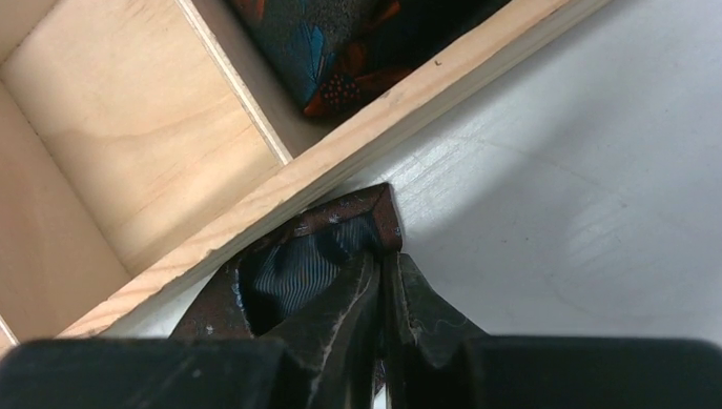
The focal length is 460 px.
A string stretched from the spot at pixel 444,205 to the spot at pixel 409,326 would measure 2.6 inches.
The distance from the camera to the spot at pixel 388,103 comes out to 3.7 inches.
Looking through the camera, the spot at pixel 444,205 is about 5.7 inches away.
